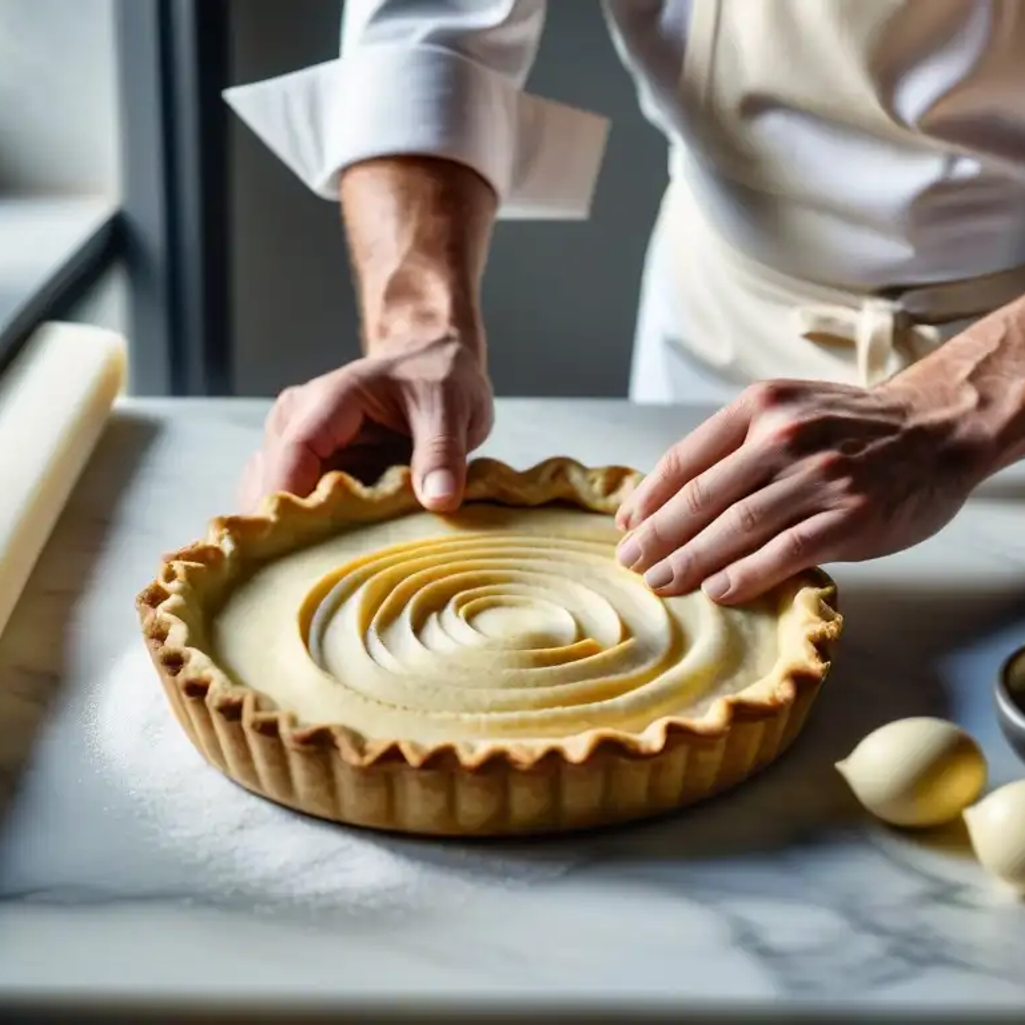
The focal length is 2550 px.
I want the one farther from the camera, the apron waist tie at (868,335) or the pastry crust at (459,765).
The apron waist tie is the farther one.
Which one is closer to the lens, the point at (864,218) or the tart at (470,657), in this image?
Should be the tart at (470,657).
What's the distance from my viewpoint to the point at (254,836)? [inches]
That's 40.5 inches.
In three-dimensional space, how far apart are the pastry crust at (459,765) and the point at (864,218)? [inches]
The distance is about 23.1 inches.
Checking: how far is the point at (730,622) from my camera right now? [inches]
45.7 inches.
